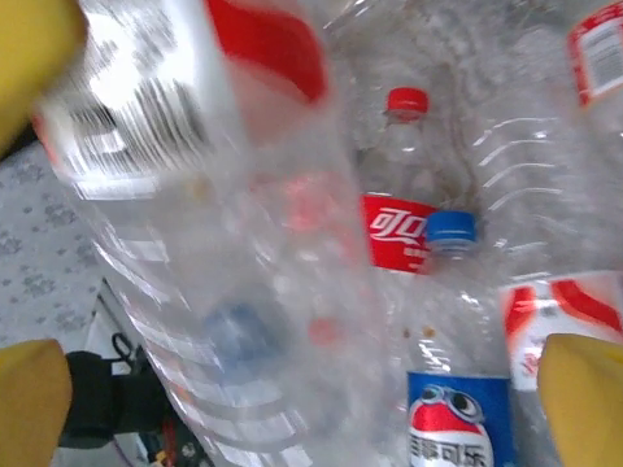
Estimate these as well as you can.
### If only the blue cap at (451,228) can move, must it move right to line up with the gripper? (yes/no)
no

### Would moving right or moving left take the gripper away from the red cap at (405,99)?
left

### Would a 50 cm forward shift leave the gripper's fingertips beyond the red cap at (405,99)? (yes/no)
yes

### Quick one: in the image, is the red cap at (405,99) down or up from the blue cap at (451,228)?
up

